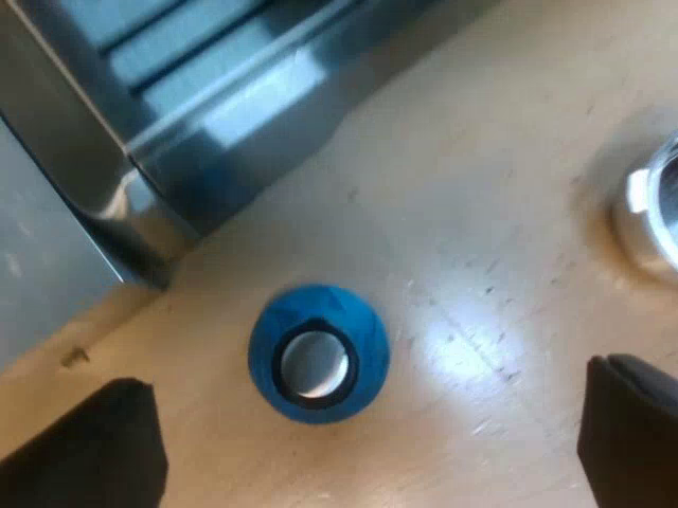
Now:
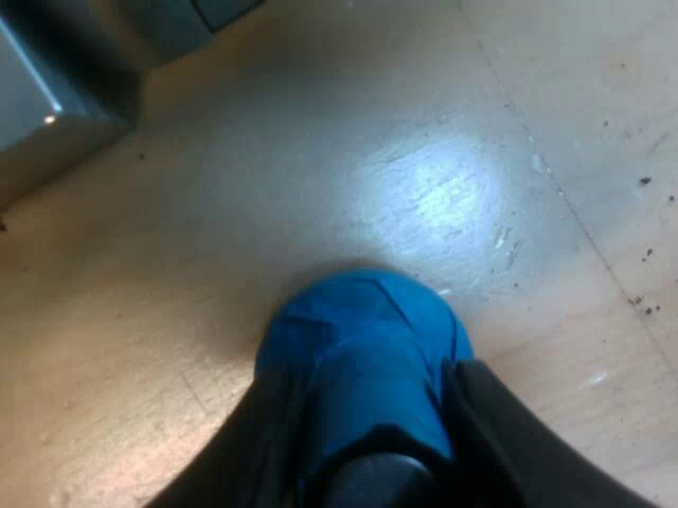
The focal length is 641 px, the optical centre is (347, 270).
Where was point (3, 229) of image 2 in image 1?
[88, 360]
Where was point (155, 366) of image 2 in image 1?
[181, 440]
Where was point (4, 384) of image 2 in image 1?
hidden
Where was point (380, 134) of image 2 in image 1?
[312, 278]
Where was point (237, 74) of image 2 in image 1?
[223, 254]
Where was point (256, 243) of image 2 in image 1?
[241, 353]
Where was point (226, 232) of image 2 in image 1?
[221, 348]
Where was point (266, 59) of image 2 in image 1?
[239, 243]
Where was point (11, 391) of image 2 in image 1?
hidden
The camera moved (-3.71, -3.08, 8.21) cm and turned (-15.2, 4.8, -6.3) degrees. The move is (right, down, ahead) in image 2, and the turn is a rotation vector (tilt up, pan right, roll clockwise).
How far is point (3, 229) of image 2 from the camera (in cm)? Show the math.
In image 1: (88, 360)
Lens distortion: small
Without the rotation = (88, 360) rotated by (15.2, -4.8, 6.3) degrees = (23, 156)
Shift in y = 156 - 229 = -73 px
Pixels from centre = 156 - 270 = -114 px
Depth = (focal length · move down - pixels from centre · move ahead) / shift = (641 · (-3.08) - (-114) · 8.21) / (-73) = (-1974.28 - (-935.94)) / (-73) = -1038.34 / (-73) = 14.2 cm
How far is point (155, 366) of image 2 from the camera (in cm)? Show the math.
In image 1: (181, 440)
Lens distortion: small
Without the rotation = (181, 440) rotated by (15.2, -4.8, 6.3) degrees = (120, 247)
Shift in y = 247 - 366 = -119 px
Pixels from centre = 247 - 270 = -23 px
Depth = (focal length · move down - pixels from centre · move ahead) / shift = (641 · (-3.08) - (-23) · 8.21) / (-119) = (-1974.28 - (-188.83)) / (-119) = -1785.45 / (-119) = 15.0 cm
